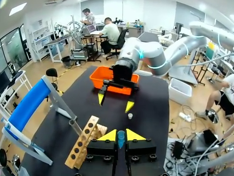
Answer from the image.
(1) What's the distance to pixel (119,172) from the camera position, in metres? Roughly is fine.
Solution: Roughly 0.28 m from the viewpoint.
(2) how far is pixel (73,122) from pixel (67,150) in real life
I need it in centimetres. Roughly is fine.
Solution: roughly 24 cm
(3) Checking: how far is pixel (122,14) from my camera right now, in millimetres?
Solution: It's about 4047 mm away.
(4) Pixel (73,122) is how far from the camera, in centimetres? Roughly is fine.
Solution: That's 25 cm.
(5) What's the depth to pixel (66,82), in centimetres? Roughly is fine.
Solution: Somewhere near 199 cm.
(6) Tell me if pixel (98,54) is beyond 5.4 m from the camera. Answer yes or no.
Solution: no
